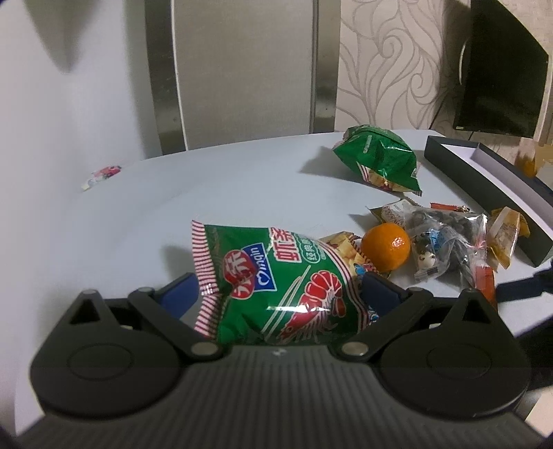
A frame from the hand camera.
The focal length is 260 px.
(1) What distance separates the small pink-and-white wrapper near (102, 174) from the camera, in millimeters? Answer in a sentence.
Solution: The range from the camera to the small pink-and-white wrapper near (102, 174) is 349 mm.
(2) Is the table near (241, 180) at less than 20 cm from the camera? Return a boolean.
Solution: False
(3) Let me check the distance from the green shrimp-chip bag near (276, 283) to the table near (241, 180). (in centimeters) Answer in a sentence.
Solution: The green shrimp-chip bag near (276, 283) and the table near (241, 180) are 22.3 cm apart.
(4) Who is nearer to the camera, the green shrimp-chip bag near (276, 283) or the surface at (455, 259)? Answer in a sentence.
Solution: Of the surface at (455, 259) and the green shrimp-chip bag near (276, 283), the one nearer the lens is the green shrimp-chip bag near (276, 283).
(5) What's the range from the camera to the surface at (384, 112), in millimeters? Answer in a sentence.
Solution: The estimated depth of the surface at (384, 112) from the camera is 644 mm.
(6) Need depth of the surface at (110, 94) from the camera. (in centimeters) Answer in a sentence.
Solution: The surface at (110, 94) has a depth from the camera of 41.4 cm.
